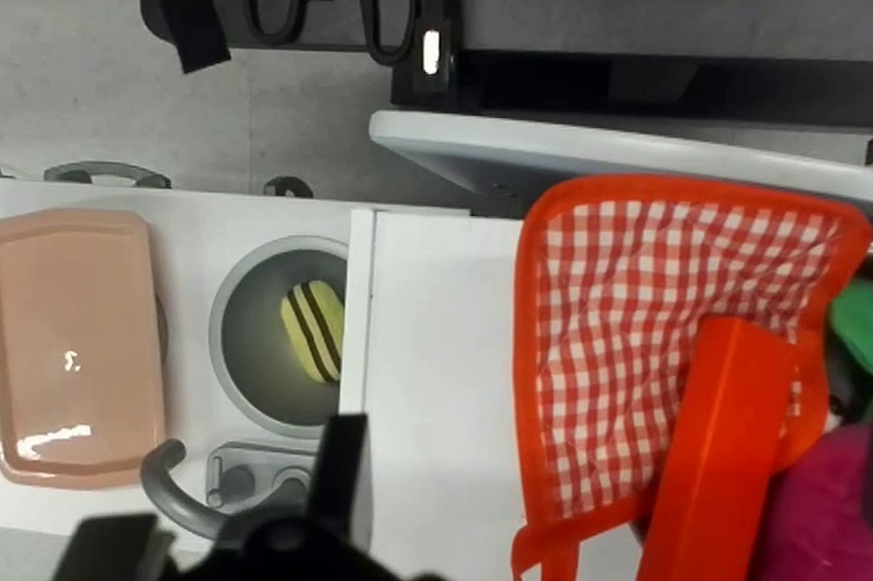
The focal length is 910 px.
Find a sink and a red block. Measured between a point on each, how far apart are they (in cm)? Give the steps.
Sink: at (245, 354), depth: about 75.9 cm
Red block: at (714, 474), depth: about 26.3 cm
Gap across the image: about 25.3 cm
Depth gap = 75.9 - 26.3 = 49.6 cm
Straight-line distance = sqrt(gap across the image^2 + depth gap^2) = sqrt(25.3^2 + 49.6^2) = 55.7 cm
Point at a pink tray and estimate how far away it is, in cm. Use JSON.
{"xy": [75, 363], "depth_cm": 75.1}
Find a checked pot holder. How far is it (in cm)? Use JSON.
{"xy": [621, 338], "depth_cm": 27.1}
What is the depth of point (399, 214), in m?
0.34
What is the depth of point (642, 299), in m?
0.27
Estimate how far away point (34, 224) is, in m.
0.75
